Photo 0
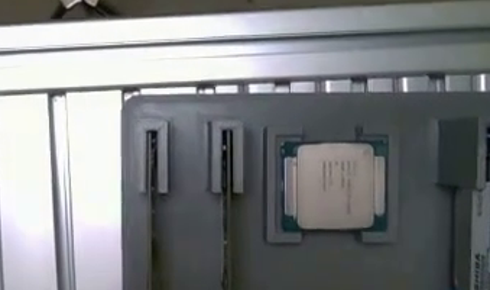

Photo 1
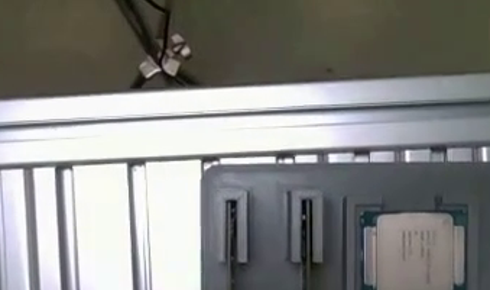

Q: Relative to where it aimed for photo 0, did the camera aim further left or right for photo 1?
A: left
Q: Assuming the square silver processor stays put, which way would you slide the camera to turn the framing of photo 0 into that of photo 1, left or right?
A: left
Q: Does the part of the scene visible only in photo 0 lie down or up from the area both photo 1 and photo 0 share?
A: down
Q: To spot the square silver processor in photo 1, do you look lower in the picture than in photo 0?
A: yes
